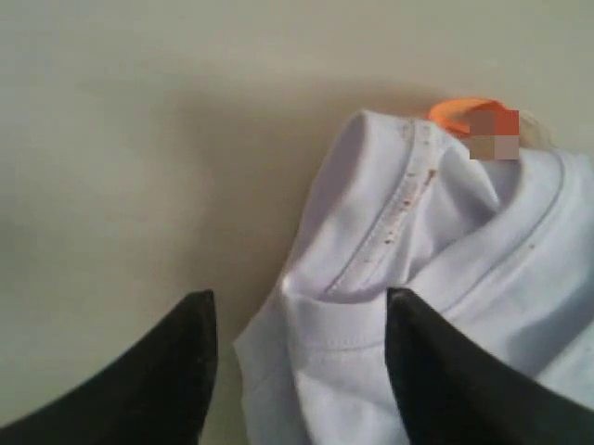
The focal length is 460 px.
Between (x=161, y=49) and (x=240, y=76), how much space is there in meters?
0.028

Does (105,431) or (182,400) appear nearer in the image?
(105,431)

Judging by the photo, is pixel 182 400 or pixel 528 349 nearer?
pixel 182 400

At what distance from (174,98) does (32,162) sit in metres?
0.050

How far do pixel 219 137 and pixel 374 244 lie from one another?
0.223 feet

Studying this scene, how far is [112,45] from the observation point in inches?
6.16

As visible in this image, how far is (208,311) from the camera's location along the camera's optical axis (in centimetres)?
10.7

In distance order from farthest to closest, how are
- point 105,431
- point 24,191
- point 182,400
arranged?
point 24,191 > point 182,400 > point 105,431

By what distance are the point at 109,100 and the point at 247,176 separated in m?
0.053

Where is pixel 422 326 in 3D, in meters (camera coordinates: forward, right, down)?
(0.094, 0.026, 0.026)

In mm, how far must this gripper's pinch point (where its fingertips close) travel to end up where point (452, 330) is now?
41

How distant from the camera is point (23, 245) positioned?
14.8 centimetres

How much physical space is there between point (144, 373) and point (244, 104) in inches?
4.33

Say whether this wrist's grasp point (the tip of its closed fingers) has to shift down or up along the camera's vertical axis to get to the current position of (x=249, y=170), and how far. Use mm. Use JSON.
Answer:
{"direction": "up", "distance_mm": 44}

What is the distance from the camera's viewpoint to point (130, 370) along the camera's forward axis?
0.080 m

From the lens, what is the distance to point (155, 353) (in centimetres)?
8.5

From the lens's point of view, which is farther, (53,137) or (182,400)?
(53,137)

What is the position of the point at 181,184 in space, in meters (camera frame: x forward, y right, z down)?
(0.161, -0.040, -0.006)

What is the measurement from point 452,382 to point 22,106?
0.148m

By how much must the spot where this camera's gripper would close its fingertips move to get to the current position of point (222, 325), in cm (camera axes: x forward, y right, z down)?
(4.3, -2.8, 1.2)

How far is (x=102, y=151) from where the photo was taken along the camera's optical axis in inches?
6.08

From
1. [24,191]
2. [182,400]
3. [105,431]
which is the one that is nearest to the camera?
[105,431]

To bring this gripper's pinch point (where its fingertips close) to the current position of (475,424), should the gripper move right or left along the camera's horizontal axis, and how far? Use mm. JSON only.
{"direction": "right", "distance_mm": 24}

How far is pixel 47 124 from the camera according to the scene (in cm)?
15.1

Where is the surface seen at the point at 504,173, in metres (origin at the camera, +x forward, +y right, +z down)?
(0.161, 0.073, -0.010)

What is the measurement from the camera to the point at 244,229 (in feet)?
0.544

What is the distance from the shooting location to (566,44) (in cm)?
20.3
